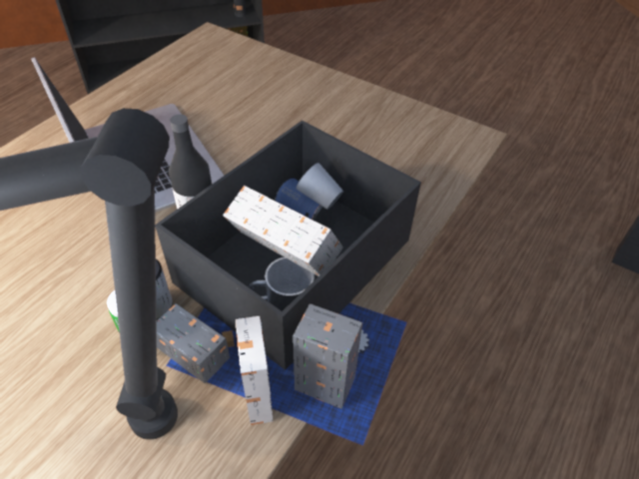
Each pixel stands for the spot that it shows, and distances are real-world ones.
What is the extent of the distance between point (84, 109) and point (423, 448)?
1364 millimetres

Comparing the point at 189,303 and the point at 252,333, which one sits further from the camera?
the point at 189,303

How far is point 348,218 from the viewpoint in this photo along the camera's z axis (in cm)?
122.7

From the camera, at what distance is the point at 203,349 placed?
0.930m

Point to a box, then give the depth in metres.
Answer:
(191, 343), 0.938 metres

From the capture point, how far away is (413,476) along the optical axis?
5.276ft

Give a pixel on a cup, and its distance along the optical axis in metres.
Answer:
(319, 187), 1.106 metres

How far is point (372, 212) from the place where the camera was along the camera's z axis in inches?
47.33

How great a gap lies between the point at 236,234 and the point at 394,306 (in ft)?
3.153

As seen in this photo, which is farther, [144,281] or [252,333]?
[252,333]

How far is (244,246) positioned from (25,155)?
69.8cm

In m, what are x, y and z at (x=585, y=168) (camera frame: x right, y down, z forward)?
(1.209, -0.324, 2.522)

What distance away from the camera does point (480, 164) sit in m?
1.362

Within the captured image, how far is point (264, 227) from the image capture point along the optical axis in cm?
99.4

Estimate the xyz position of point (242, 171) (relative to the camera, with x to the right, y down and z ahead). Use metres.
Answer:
(-0.152, -0.135, 1.092)

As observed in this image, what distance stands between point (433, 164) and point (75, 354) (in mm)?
894

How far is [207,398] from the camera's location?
0.946 metres

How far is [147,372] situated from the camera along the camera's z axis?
76.5 cm

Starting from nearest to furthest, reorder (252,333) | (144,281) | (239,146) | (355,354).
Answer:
(144,281), (252,333), (355,354), (239,146)
